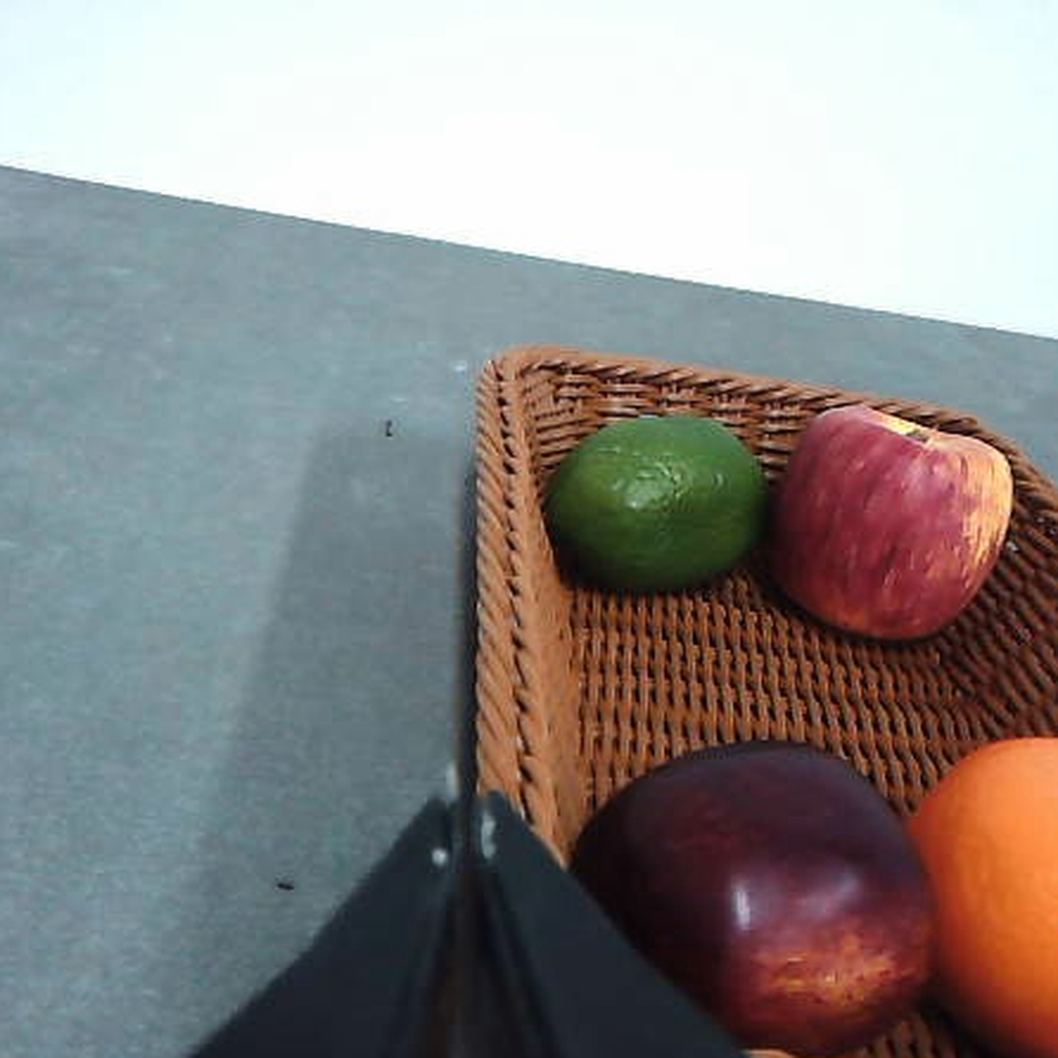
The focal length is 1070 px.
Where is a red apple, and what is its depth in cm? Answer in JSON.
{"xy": [890, 508], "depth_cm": 32.7}
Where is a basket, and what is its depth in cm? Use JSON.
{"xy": [601, 686], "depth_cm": 32.1}
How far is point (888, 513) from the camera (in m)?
0.327
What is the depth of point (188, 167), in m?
0.683
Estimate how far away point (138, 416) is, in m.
0.441
